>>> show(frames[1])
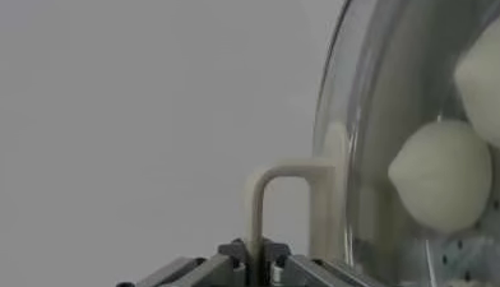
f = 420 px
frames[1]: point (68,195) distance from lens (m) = 0.516
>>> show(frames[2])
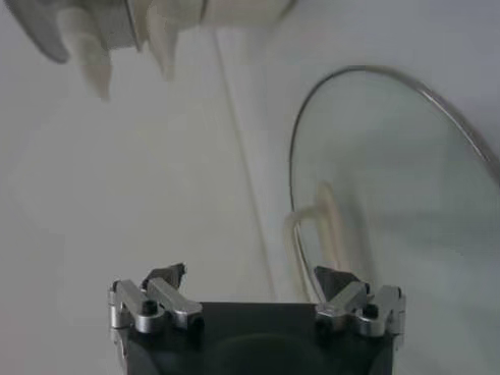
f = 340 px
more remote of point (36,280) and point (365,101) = point (36,280)
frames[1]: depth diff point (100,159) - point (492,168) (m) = 0.247
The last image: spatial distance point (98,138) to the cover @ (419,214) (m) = 0.509
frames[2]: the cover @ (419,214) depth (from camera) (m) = 0.233
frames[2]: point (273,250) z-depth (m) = 0.574
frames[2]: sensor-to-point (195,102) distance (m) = 0.595
